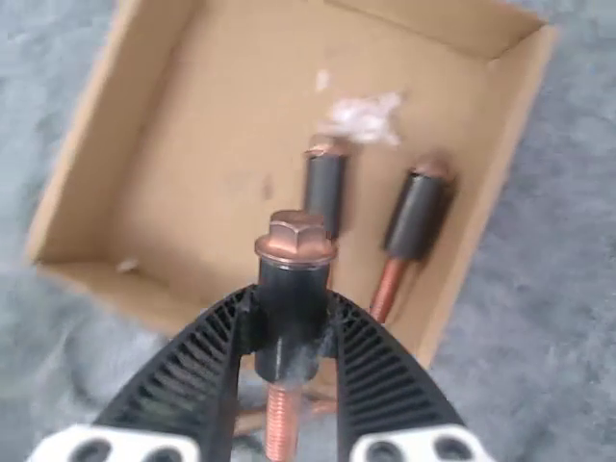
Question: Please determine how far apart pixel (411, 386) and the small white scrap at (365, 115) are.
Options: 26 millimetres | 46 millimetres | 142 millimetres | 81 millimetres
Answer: 142 millimetres

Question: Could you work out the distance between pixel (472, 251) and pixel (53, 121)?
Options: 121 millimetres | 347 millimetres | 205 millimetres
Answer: 205 millimetres

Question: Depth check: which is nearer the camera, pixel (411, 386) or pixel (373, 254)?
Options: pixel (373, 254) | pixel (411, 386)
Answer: pixel (411, 386)

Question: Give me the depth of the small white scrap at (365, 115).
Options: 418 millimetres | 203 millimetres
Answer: 203 millimetres

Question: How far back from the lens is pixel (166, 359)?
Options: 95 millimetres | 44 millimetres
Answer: 95 millimetres

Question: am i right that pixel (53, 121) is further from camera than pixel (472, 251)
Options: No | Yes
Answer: Yes

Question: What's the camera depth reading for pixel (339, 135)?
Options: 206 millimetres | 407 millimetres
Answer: 206 millimetres

